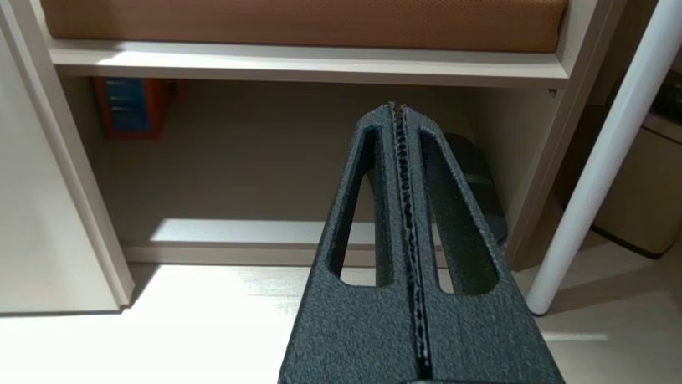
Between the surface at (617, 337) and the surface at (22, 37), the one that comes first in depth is the surface at (22, 37).
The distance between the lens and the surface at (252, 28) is 0.72 meters.
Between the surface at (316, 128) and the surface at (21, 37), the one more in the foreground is the surface at (21, 37).
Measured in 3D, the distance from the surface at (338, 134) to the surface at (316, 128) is 0.05 meters.
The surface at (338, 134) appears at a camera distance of 1.16 meters.
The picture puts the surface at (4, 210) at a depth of 0.74 meters.
